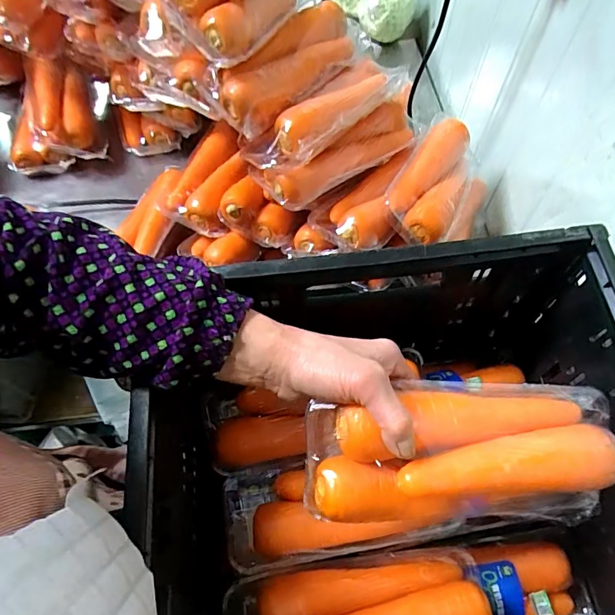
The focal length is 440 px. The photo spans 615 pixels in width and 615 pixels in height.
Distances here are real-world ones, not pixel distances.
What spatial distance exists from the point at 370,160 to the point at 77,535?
1.559ft

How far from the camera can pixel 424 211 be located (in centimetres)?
48.6

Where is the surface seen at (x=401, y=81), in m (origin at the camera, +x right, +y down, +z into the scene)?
(0.122, -0.286, 0.587)

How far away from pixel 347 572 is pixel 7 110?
93.8 cm

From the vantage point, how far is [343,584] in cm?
36.5

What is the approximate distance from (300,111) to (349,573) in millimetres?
471

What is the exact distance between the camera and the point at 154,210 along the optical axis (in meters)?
0.59

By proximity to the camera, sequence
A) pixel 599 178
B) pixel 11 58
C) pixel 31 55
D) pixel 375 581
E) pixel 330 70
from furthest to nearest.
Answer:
pixel 11 58 > pixel 31 55 > pixel 330 70 > pixel 599 178 > pixel 375 581

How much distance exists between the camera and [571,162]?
500 millimetres

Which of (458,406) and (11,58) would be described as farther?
(11,58)

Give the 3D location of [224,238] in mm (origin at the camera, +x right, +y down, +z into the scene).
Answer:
(-107, -87, 592)

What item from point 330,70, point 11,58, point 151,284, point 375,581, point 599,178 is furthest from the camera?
point 11,58

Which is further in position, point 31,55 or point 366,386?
point 31,55

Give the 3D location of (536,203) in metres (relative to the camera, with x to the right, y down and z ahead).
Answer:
(0.301, -0.134, 0.573)

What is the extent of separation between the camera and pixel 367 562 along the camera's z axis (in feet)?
1.25

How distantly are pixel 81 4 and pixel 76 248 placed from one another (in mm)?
440

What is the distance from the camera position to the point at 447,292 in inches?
16.62

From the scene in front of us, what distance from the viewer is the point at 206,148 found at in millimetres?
651

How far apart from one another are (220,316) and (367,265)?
0.464 ft

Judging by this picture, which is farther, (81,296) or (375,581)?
(375,581)

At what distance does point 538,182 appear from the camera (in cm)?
56.6

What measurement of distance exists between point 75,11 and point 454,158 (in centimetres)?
50.3

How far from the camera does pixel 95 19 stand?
60.4cm
